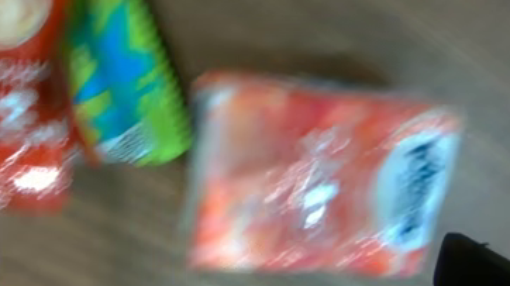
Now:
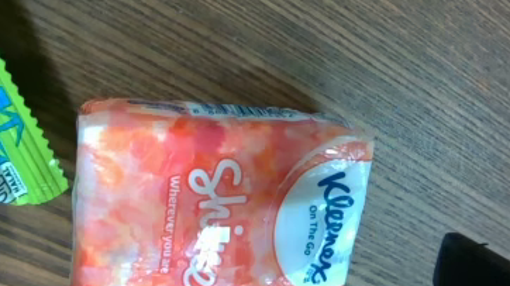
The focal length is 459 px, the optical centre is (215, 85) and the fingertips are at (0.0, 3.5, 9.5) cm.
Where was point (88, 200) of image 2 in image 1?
[214, 157]
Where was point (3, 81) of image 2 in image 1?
[149, 50]
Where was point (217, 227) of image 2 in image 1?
[323, 186]
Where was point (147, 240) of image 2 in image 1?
[263, 193]
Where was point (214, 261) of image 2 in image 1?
[319, 216]
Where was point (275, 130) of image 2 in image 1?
[372, 104]
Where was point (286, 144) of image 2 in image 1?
[382, 116]
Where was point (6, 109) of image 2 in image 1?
[147, 75]
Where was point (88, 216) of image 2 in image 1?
[213, 170]
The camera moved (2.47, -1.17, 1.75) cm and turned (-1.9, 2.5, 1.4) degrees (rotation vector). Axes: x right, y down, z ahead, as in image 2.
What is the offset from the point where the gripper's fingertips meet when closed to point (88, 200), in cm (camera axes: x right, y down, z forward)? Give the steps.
Match in image 1: (214, 157)
Lens distortion: small
With the camera's turn undone = (214, 157) rotated by (1.9, -2.5, -1.4) degrees = (196, 142)
Parallax in x = 196 − 88 = 108 px
Pixels from centre = 196 − 215 = -19 px
Depth = (focal length × move right − pixels from centre × move ahead) ÷ parallax = (459 × 2.47 − (-19) × 1.75) ÷ 108 = (1133.73 − (-33.25)) ÷ 108 = 1166.98 ÷ 108 = 10.8 cm
Right of the camera = (x − centre x) × depth ÷ focal length = (88 − 215) × 10.8 ÷ 459 = -3.0 cm
Down from the camera = (y − centre y) × depth ÷ focal length = (200 − 85) × 10.8 ÷ 459 = 2.7 cm
Offset = (right, down, depth) − fingertips = (-3.0, 2.7, 10.8) − (0.0, 3.5, 9.5) = (-3.0, -0.8, 1.3) cm
Would the fingertips close on that exact spot? maybe
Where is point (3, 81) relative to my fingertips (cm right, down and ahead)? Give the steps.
Match in image 1: (149, 50)
Lens distortion: small
With the camera's turn undone = (149, 50) rotated by (1.9, -2.5, -1.4) degrees = (127, 36)
Parallax in x = 127 − 3 = 124 px
Pixels from centre = 127 − 215 = -88 px
Depth = (focal length × move right − pixels from centre × move ahead) ÷ parallax = (459 × 2.47 − (-88) × 1.75) ÷ 124 = (1133.73 − (-154)) ÷ 124 = 1287.73 ÷ 124 = 10.4 cm
Right of the camera = (x − centre x) × depth ÷ focal length = (3 − 215) × 10.4 ÷ 459 = -4.8 cm
Down from the camera = (y − centre y) × depth ÷ focal length = (81 − 85) × 10.4 ÷ 459 = -0.1 cm
Offset = (right, down, depth) − fingertips = (-4.8, -0.1, 10.4) − (0.0, 3.5, 9.5) = (-4.8, -3.6, 0.9) cm
Would the fingertips close on that exact spot? no
